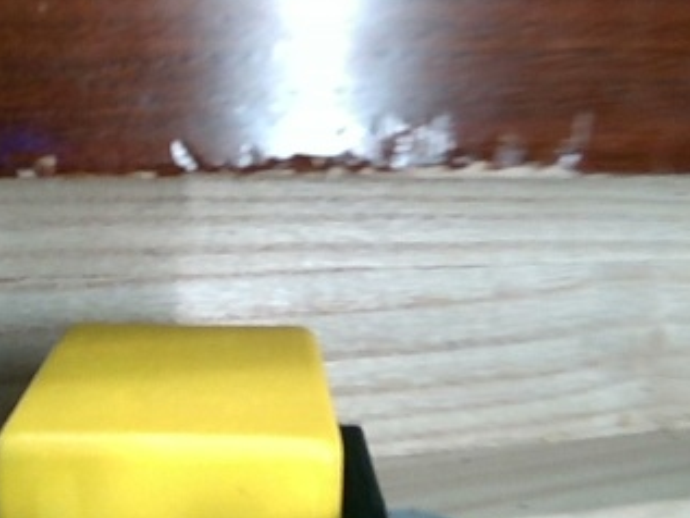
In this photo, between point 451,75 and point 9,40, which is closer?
point 9,40

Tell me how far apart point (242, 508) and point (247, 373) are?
2.8 centimetres

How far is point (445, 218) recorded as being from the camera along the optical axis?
0.801ft

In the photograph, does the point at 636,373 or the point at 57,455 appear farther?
the point at 636,373

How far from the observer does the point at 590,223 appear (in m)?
0.260

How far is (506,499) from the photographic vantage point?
0.235m

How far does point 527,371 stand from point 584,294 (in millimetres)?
28

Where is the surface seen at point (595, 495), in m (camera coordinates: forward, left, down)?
(0.241, -0.066, 0.062)

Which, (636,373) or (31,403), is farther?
(636,373)

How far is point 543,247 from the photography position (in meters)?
0.256

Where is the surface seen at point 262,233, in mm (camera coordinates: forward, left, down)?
(227, 23, -7)

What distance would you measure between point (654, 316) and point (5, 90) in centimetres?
21.4

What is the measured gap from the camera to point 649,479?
252 mm

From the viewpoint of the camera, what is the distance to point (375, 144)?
140mm

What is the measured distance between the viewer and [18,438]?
12.3cm

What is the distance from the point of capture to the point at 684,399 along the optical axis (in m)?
0.282

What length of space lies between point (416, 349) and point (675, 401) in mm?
90

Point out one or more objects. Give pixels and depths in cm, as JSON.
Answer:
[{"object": "pale drawer floor", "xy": [588, 475], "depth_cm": 25.2}, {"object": "yellow block", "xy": [164, 497], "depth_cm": 12.7}]
